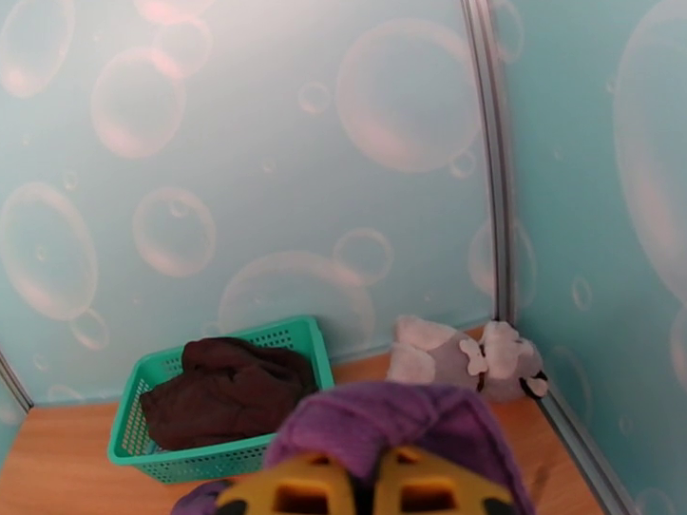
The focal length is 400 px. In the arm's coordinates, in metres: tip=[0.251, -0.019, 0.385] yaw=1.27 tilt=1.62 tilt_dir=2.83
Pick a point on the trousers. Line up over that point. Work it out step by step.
Trousers: pixel (391, 422)
Spot straight below the gripper: (373, 454)
Gap right in the image: about 0.006 m
Gap up in the image: about 0.001 m
Image right, in the arm's axes = (cos(yaw), sin(yaw)) = (cos(1.27), sin(1.27)) = (0.296, 0.955)
Image up, in the arm's axes = (-sin(yaw), cos(yaw)) = (-0.955, 0.296)
Move = gap right * image right + gap up * image up = 0.006 * (0.296, 0.955) + 0.001 * (-0.955, 0.296) = (0.001, 0.006) m
Target = tip + move = (0.251, -0.019) + (0.001, 0.006) = (0.252, -0.013) m
Length of the move = sqrt(0.001^2 + 0.006^2) = 0.006 m
Lined up to begin with (within 0.02 m)? 0.006 < 0.02, so yes
